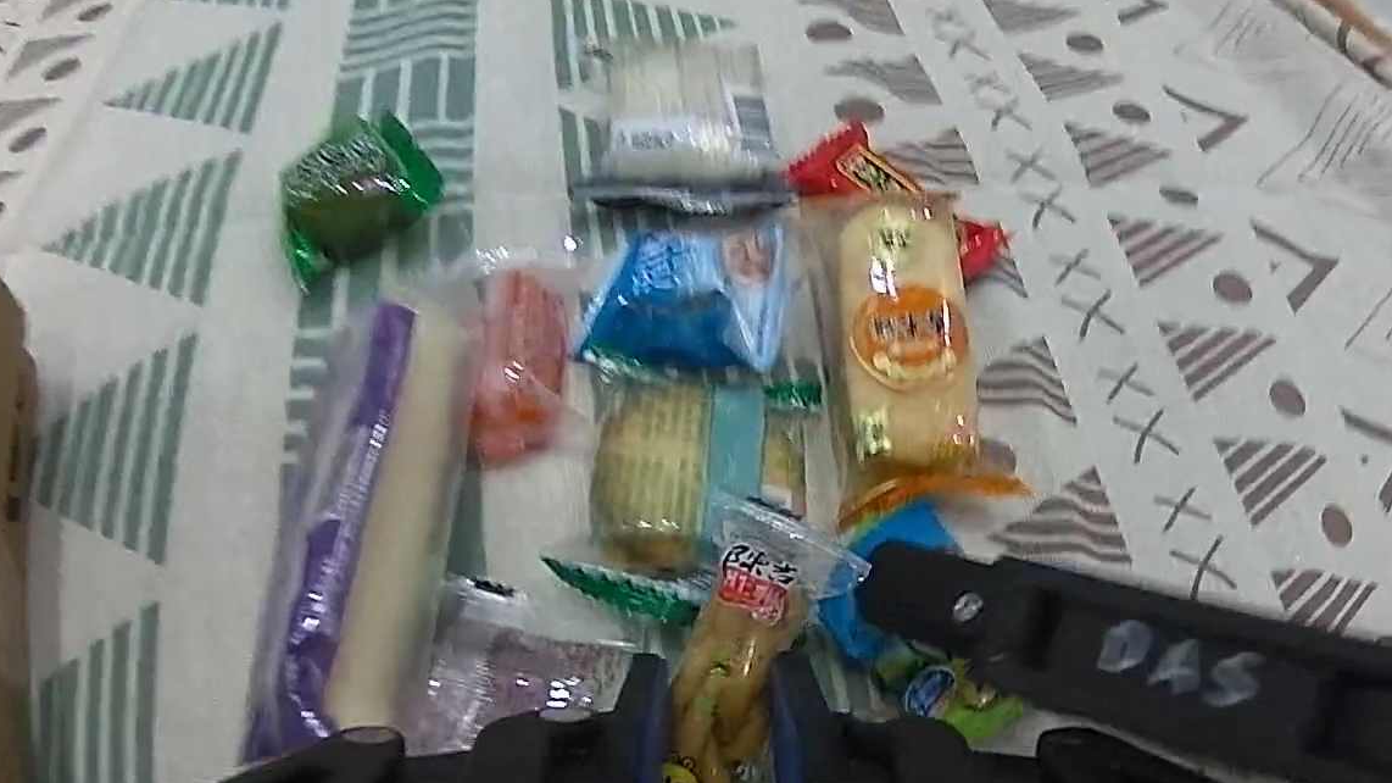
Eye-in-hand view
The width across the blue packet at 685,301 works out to 4cm.
